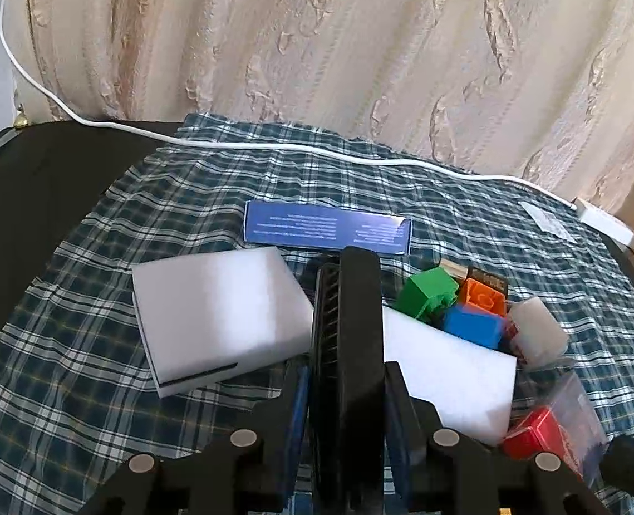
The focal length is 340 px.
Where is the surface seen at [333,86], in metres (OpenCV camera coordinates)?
(0.017, -0.219, 0.399)

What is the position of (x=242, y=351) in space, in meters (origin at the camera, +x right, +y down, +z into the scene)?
(-0.033, 0.041, 0.147)

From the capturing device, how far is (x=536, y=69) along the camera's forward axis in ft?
1.119

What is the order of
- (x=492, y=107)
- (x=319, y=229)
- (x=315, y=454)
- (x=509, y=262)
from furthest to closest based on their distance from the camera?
(x=492, y=107) > (x=509, y=262) > (x=319, y=229) > (x=315, y=454)

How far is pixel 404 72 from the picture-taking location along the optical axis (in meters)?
0.370

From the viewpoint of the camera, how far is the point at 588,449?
11.5cm

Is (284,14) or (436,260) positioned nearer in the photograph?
(436,260)

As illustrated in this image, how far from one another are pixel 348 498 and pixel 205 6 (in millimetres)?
451

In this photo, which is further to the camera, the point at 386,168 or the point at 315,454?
the point at 386,168

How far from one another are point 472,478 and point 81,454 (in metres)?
0.155

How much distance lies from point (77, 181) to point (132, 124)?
6.87 inches

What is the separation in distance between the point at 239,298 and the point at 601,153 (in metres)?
0.602

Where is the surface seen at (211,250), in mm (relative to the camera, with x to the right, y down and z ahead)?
(-71, -6, 223)

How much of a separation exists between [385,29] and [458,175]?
0.731 ft

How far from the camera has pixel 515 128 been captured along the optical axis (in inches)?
16.15

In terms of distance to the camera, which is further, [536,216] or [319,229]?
[536,216]

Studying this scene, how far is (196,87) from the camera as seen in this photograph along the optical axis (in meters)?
0.389

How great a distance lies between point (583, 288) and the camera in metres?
0.281

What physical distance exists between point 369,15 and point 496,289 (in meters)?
0.332

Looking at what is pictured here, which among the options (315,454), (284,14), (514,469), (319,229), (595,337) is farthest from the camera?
(284,14)

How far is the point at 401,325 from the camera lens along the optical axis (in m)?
0.171

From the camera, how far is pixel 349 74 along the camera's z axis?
0.384 m

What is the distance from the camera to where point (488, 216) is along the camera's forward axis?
1.192ft
